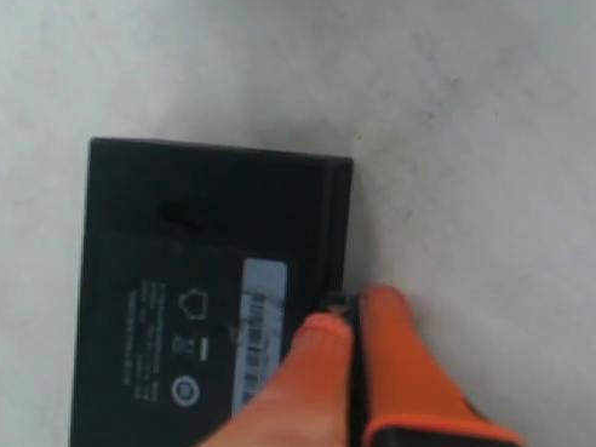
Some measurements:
To grasp the black network box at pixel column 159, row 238, the jaws have to slide left.
In the left-right direction, the pale barcode label is displaced from the claw by 1.7 centimeters left.
To point straight at the black network box, the robot's hand shifts in its camera picture up.
Looking through the camera, the pale barcode label is about 10.7 centimeters away.
